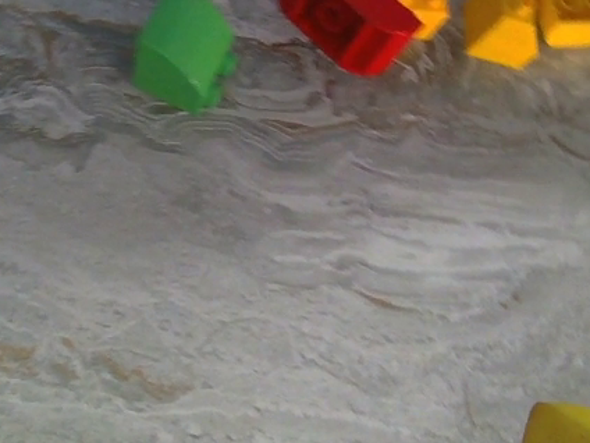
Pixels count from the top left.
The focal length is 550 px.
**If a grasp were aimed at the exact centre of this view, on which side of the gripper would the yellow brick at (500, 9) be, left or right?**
Right.

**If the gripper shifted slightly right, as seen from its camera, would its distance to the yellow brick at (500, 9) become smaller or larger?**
Smaller.

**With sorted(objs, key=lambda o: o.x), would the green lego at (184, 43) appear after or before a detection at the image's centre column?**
Before.

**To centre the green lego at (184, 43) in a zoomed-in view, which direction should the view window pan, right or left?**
Left.

